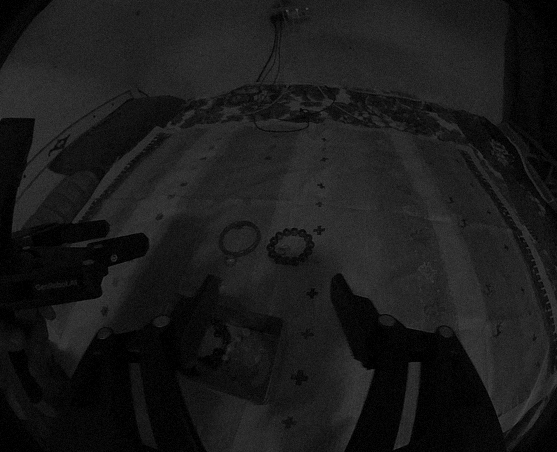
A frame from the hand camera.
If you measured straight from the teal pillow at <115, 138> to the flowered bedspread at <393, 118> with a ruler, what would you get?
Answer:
108.8 cm
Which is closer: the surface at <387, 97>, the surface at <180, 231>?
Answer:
The surface at <180, 231>
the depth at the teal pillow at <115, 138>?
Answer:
61.3 cm
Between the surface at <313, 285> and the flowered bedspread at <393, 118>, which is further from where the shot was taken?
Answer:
The flowered bedspread at <393, 118>
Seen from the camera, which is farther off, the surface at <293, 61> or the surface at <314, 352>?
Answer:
The surface at <293, 61>
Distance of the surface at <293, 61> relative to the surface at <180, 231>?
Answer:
87.1 cm
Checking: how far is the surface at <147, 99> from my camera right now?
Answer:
79.9 cm
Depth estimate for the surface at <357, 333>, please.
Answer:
7.5 cm
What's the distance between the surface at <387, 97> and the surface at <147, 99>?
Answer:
115.1 cm
